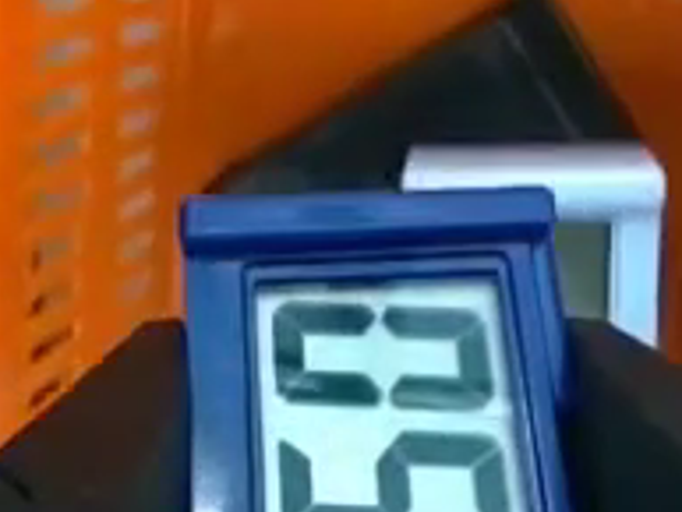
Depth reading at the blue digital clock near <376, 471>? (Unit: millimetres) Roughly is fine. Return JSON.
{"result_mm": 96}
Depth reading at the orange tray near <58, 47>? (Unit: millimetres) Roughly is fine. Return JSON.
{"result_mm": 154}
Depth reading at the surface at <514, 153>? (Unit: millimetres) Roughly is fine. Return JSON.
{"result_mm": 149}
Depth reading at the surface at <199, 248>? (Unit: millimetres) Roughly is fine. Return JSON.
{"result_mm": 101}
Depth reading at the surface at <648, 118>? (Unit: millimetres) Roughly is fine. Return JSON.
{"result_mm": 184}
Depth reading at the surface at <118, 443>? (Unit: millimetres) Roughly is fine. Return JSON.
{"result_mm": 78}
